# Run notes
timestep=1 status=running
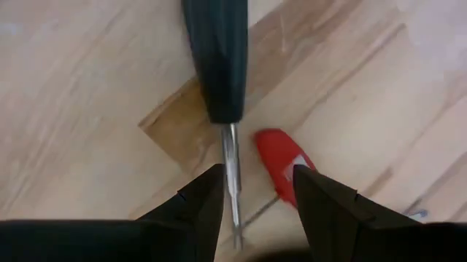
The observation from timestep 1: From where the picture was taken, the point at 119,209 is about 132 mm away.
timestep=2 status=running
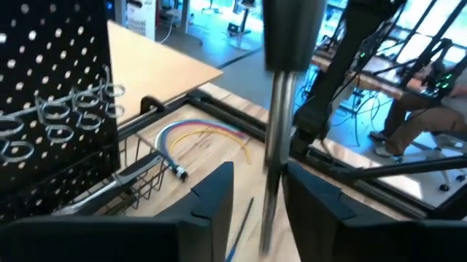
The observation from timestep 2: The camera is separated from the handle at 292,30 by 82 mm.
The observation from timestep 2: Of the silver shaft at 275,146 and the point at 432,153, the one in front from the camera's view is the silver shaft at 275,146.
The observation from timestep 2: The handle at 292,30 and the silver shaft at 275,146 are 45 mm apart.
